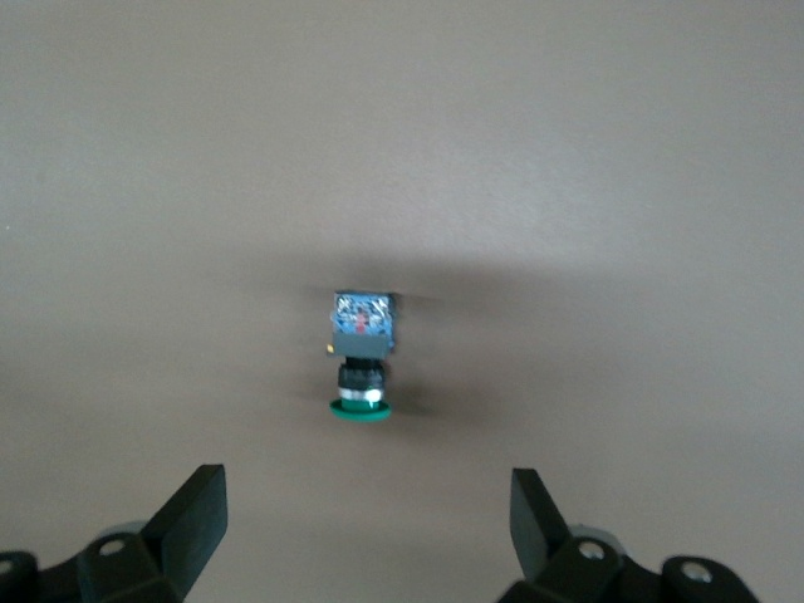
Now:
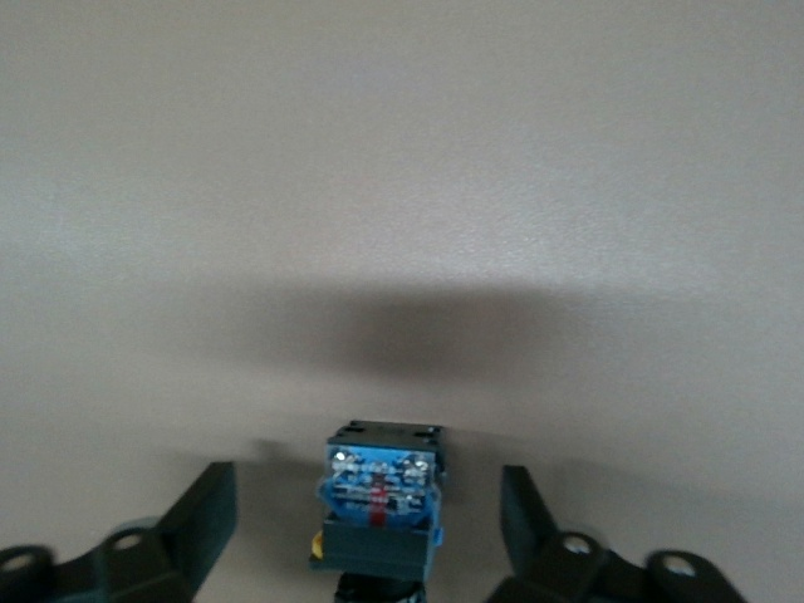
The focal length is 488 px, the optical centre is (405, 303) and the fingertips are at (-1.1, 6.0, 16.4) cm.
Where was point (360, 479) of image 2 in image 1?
[351, 310]
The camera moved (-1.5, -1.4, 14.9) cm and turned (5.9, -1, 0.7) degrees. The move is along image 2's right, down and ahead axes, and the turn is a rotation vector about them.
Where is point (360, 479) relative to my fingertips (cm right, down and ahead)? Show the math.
In image 1: (351, 310)
Lens distortion: small
Without the rotation = (351, 310) rotated by (-5.9, 1, -0.7) degrees = (360, 361)
Disparity in y = 361 − 479 = -118 px
Pixels from centre = 361 − 303 = 58 px
Depth = (focal length × move down − pixels from centre × move ahead) ÷ disparity = (488 × (-1.4) − 58 × 14.9) ÷ (-118) = (-683.2 − 864.2) ÷ (-118) = -1547.4 ÷ (-118) = 13.1 cm
Right of the camera = (x − centre x) × depth ÷ focal length = (360 − 405) × 13.1 ÷ 488 = -1.2 cm
Down from the camera = (y − centre y) × depth ÷ focal length = (479 − 303) × 13.1 ÷ 488 = 4.7 cm
Offset = (right, down, depth) − fingertips = (-1.2, 4.7, 13.1) − (-1.1, 6.0, 16.4) = (-0.1, -1.3, -3.3) cm
Between the fingers? maybe
